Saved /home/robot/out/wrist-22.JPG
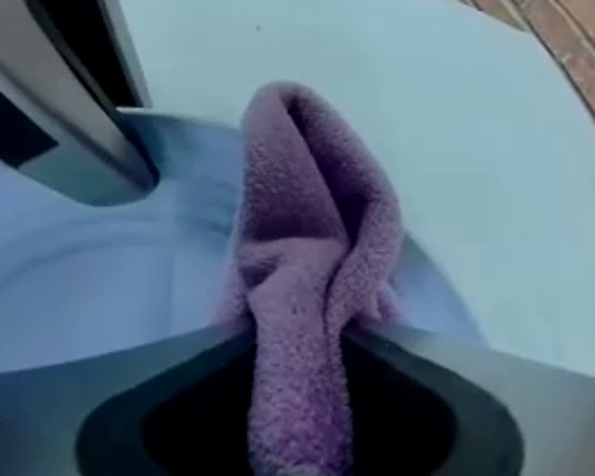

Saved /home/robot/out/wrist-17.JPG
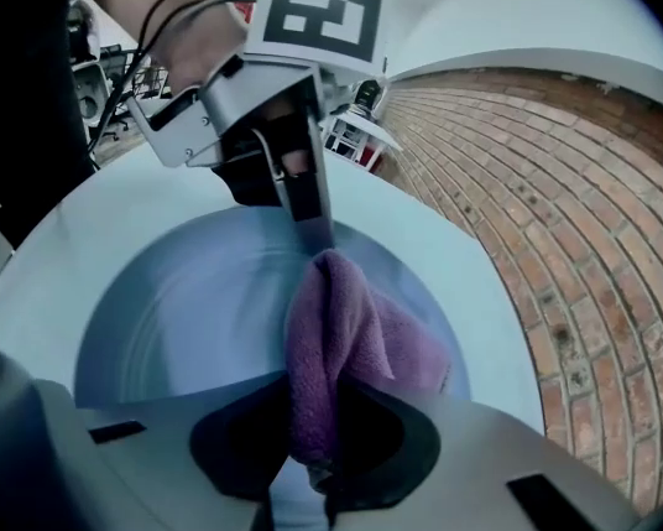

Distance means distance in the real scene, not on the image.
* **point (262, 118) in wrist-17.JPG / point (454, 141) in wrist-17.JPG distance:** 105 centimetres.
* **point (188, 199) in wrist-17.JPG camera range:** 15 centimetres.
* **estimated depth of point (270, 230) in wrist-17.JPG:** 14 centimetres.
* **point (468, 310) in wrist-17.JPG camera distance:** 25 centimetres.
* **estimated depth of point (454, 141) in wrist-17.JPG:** 73 centimetres.
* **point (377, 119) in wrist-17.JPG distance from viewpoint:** 232 centimetres.
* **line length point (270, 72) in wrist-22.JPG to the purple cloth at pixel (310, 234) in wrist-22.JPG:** 13 centimetres.
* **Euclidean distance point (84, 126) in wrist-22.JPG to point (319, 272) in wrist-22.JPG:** 8 centimetres.
